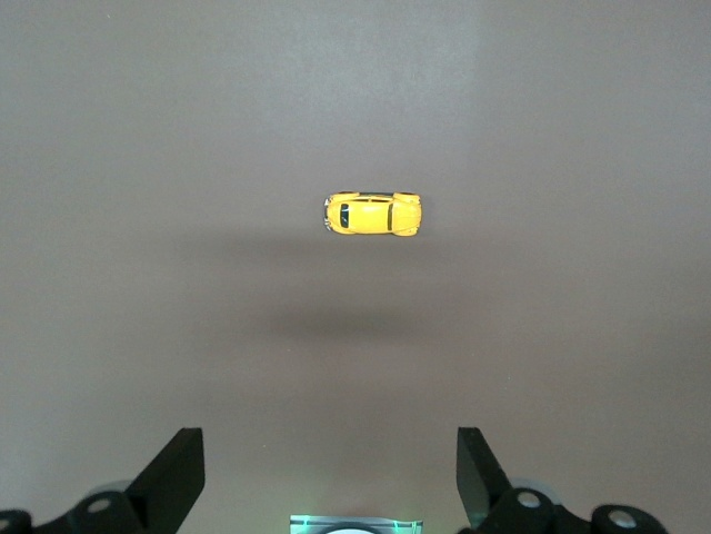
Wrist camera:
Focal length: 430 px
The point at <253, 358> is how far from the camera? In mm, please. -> 547 millimeters
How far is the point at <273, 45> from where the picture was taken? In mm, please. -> 448 millimeters
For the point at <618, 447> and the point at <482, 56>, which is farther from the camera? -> The point at <618, 447>
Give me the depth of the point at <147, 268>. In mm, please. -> 511 millimeters
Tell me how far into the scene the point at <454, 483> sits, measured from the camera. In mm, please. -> 607 millimeters
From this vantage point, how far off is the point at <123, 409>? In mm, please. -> 563 millimeters
